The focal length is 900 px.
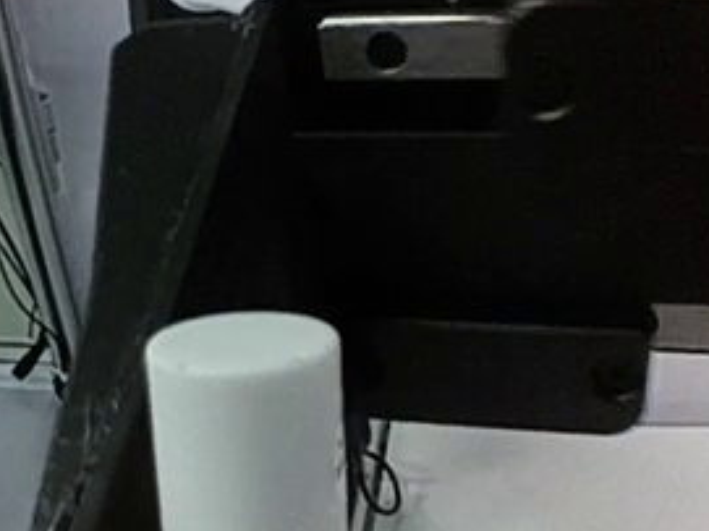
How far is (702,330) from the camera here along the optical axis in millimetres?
128

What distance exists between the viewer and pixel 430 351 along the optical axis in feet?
0.449

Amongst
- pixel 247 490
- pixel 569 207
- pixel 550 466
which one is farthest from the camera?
pixel 550 466

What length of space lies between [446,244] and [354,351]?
22 millimetres

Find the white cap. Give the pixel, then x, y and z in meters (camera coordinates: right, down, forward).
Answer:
(249,498), at (-0.008, 0.018, 0.069)

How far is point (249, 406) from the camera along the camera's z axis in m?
0.068

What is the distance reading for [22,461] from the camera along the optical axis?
75.8 cm

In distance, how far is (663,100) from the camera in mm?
111

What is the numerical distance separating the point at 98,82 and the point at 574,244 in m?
0.644

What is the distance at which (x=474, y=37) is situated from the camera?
0.122m

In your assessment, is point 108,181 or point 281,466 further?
point 108,181

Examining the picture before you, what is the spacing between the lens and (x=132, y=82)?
11.0 cm

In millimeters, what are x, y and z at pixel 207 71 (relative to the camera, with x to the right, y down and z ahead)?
(-18, -24, 111)

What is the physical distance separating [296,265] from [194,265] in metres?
0.034

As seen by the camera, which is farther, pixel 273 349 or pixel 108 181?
pixel 108 181

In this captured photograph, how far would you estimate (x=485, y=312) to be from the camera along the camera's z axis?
0.445 ft

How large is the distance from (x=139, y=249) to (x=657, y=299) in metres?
0.076

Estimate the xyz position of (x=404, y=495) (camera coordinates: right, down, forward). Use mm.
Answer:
(42, 186, 714)
